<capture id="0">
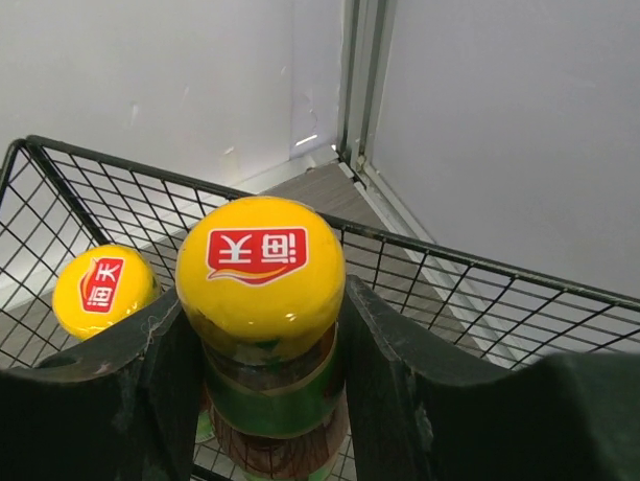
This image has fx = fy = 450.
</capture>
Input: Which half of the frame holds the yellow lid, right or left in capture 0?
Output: left
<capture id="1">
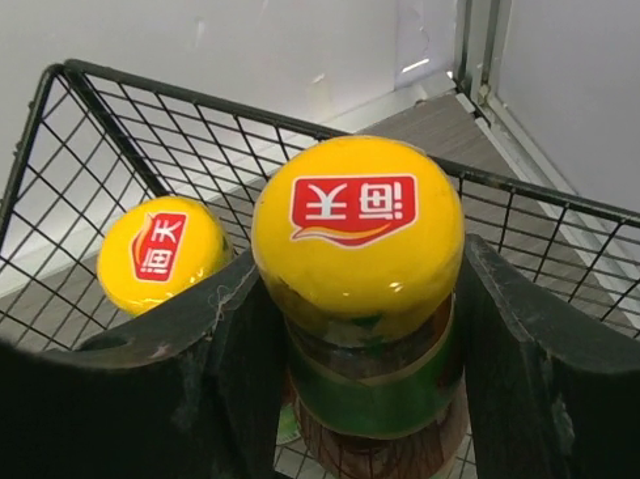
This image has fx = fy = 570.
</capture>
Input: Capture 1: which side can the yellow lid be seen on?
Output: left
